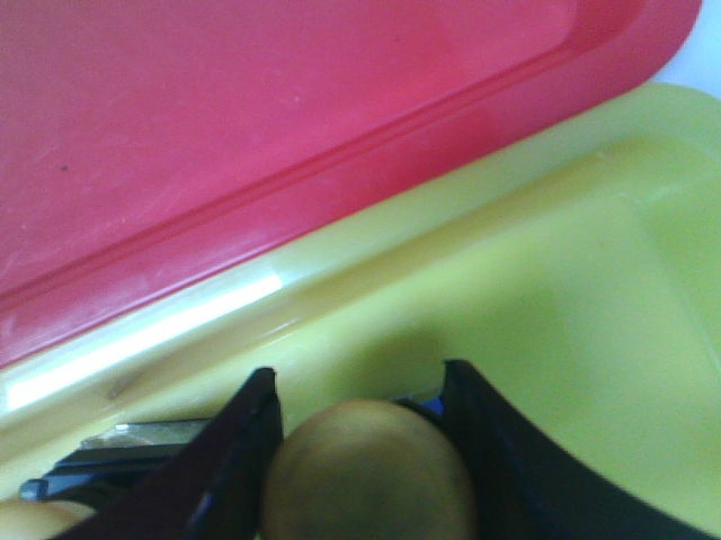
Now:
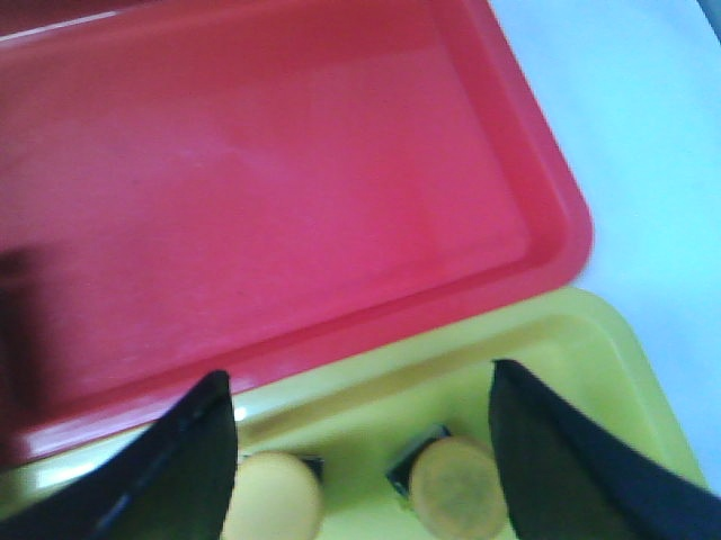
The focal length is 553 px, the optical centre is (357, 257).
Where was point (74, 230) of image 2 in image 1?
out of view
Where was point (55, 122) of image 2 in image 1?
out of view
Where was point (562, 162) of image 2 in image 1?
out of view
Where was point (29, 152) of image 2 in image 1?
out of view
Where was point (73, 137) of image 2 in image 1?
out of view
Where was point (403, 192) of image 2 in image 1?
out of view
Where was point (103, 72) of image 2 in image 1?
out of view
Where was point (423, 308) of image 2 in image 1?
[374, 157]
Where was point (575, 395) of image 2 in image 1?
[658, 276]
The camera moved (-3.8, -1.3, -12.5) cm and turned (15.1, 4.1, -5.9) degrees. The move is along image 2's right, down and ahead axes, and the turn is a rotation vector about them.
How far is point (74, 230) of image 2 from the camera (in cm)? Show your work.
Same point in image 1: out of view, so can't triangulate
Depth by eye: about 30.1 cm
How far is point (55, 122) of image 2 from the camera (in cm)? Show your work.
Same point in image 1: out of view, so can't triangulate
Depth by eye: about 31.6 cm
